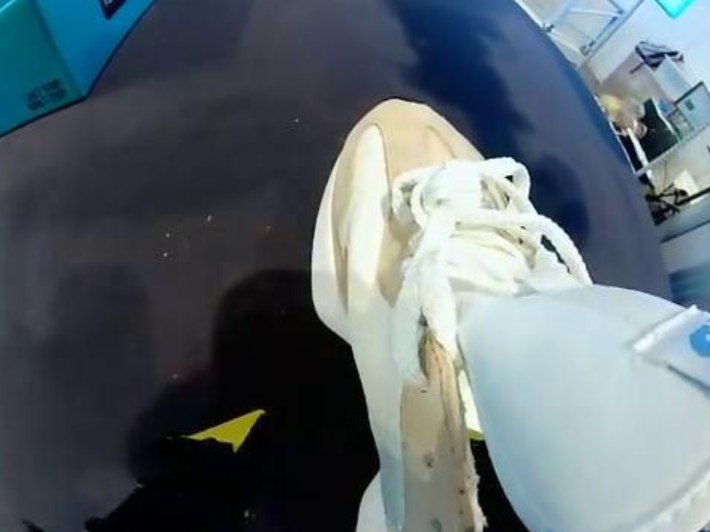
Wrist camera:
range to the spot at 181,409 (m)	0.13
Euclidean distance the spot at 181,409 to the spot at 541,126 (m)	0.38
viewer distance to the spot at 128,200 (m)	0.16
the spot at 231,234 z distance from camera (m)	0.17
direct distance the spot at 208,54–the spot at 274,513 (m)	0.34
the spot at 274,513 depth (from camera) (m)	0.13
